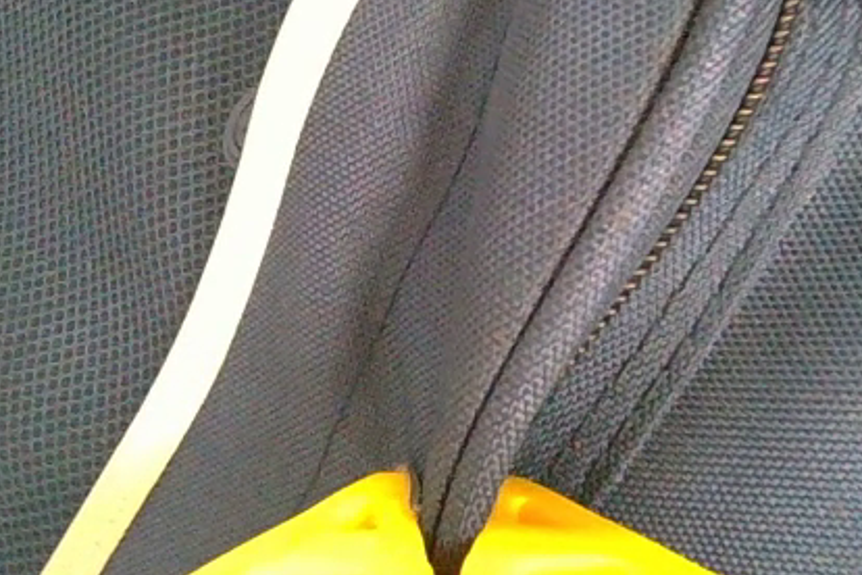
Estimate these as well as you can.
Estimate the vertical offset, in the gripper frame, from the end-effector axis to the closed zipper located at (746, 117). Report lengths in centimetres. up by 4.7 centimeters
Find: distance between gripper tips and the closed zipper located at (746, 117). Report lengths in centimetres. 5.5 centimeters
